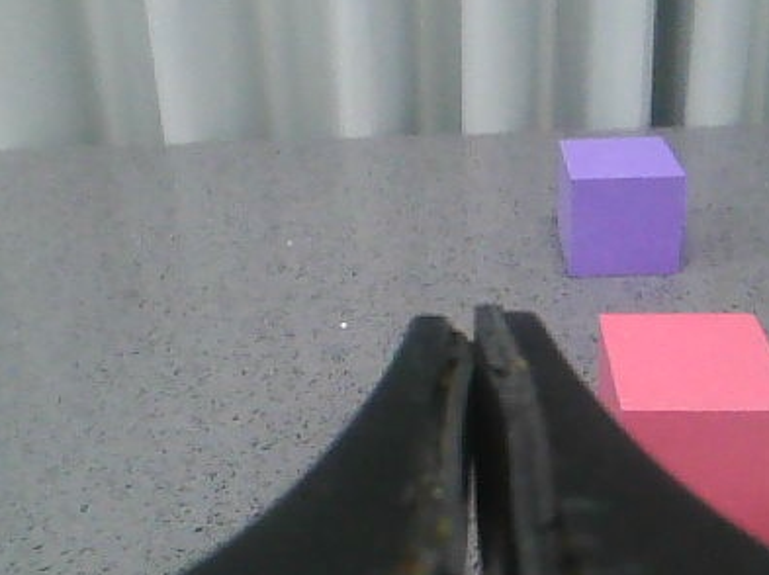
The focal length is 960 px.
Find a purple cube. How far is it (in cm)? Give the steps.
Position in the image: (621, 184)
Edges: (622, 137), (622, 274)
Span in pixels = 274 - 137 = 137 px
Physical span ≈ 7.9 cm
Depth = focal length * physical span / span in pixels = 960 * 7.9 / 137 = 55.4 cm
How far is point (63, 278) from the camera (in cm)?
54.6
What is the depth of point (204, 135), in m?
0.754
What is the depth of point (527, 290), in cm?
51.7
